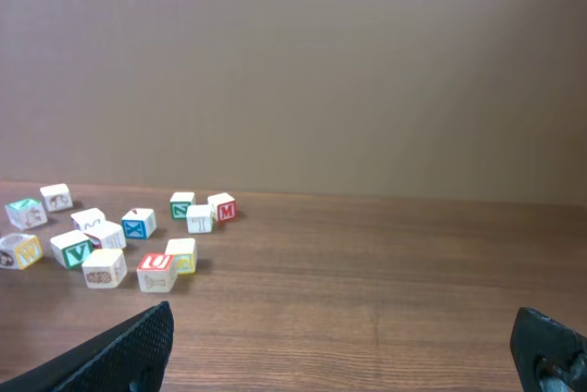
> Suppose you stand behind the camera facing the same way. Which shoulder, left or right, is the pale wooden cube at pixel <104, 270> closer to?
Left
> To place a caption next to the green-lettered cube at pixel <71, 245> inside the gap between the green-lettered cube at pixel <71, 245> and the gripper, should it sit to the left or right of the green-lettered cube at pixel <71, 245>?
Right
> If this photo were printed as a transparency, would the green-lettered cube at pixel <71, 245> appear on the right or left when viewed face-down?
Right
